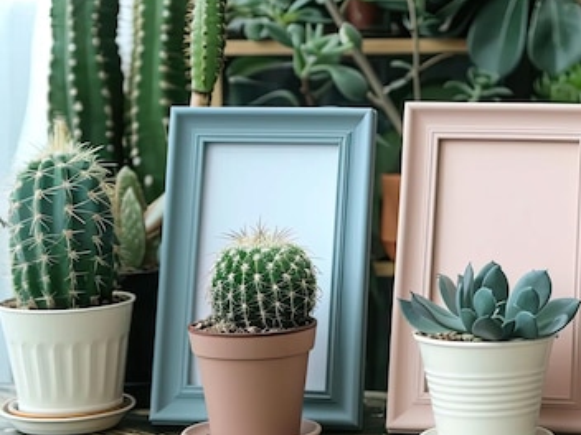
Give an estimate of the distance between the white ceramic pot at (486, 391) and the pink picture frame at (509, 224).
0.15 m
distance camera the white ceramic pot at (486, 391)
1.23 m
